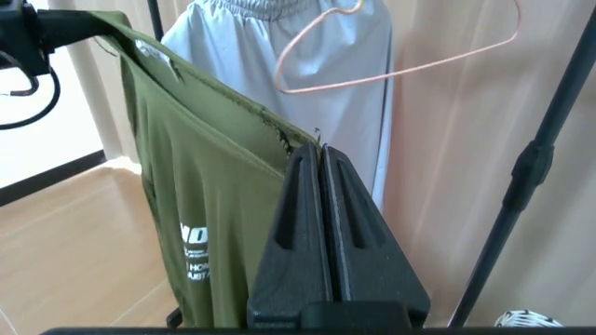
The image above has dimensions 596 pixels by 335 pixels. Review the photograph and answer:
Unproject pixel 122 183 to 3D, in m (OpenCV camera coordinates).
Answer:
(-0.950, 0.080, 1.603)

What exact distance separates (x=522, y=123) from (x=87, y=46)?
1543 mm

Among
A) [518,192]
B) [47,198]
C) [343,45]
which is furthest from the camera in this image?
[47,198]

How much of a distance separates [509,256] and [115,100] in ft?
5.09

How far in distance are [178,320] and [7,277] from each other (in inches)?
28.70

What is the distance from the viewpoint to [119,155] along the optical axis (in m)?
1.60

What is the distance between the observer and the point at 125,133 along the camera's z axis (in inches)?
58.02

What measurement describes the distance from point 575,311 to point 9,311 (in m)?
1.66

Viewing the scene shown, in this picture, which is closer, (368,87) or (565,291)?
(368,87)

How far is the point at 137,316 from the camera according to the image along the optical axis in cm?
98.8

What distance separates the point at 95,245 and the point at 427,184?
51.70 inches

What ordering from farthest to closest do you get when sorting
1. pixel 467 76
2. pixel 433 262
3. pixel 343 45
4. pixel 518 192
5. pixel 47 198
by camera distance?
1. pixel 47 198
2. pixel 433 262
3. pixel 467 76
4. pixel 343 45
5. pixel 518 192

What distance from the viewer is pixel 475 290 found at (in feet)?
1.48

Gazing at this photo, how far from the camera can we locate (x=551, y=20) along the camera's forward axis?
1.600 feet

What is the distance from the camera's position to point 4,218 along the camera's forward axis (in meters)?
1.40

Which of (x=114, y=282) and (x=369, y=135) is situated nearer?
(x=369, y=135)

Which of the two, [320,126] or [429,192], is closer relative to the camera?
[320,126]

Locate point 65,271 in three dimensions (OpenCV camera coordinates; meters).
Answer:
(-0.904, 0.395, 1.144)

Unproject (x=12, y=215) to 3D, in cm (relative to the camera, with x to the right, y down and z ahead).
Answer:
(-137.5, 22.2, 141.4)

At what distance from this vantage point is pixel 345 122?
1.744ft

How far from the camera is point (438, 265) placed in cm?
83.8

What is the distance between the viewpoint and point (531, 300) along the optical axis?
28.67 inches

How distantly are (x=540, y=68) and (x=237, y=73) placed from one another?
52.1cm
